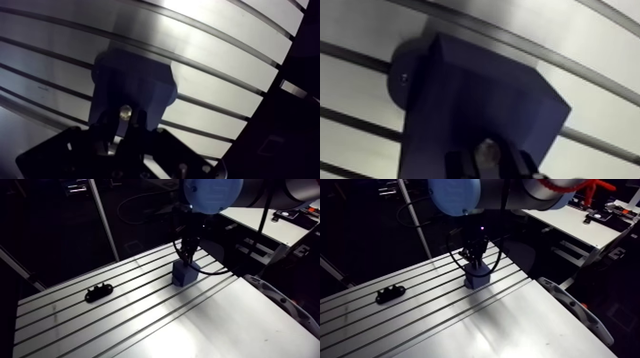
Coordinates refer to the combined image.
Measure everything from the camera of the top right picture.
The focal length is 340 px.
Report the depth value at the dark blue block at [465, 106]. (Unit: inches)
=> 6.8 inches
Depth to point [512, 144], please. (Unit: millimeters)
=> 175 millimeters
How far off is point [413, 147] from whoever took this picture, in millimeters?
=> 177 millimeters
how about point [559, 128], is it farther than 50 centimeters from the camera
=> no
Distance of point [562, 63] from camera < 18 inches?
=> yes
